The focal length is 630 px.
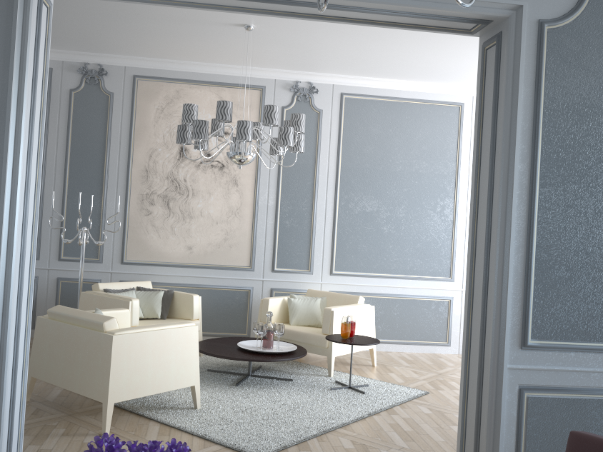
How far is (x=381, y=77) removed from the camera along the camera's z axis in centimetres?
632

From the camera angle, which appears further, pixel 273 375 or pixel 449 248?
pixel 449 248

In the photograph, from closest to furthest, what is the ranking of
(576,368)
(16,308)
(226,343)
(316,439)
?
(16,308) < (576,368) < (316,439) < (226,343)

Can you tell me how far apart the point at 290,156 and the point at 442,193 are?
1612mm

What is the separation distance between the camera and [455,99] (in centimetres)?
655

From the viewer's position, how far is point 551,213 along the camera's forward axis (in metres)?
2.81

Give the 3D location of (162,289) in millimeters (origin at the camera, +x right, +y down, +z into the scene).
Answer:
(-1273, 582, 5778)

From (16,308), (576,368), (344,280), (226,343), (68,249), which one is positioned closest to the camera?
(16,308)

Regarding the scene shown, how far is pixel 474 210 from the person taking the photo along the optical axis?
9.89 ft

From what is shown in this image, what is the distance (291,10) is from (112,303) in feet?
10.3

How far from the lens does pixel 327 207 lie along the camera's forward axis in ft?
20.9

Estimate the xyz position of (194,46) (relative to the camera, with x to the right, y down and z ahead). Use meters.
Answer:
(-0.95, -1.59, 5.55)

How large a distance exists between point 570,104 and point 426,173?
3.70 meters

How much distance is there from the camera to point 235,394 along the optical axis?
14.5ft

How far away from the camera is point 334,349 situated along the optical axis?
205 inches

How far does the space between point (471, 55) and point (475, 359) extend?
128 inches

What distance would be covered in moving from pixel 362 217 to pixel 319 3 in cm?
511

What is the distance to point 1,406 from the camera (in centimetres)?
249

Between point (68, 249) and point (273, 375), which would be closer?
point (273, 375)

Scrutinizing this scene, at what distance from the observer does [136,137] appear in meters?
6.09

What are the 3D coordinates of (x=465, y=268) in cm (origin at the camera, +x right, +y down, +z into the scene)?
(168, 43, 658)

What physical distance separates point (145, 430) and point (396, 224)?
362cm

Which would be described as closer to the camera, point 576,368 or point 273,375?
point 576,368
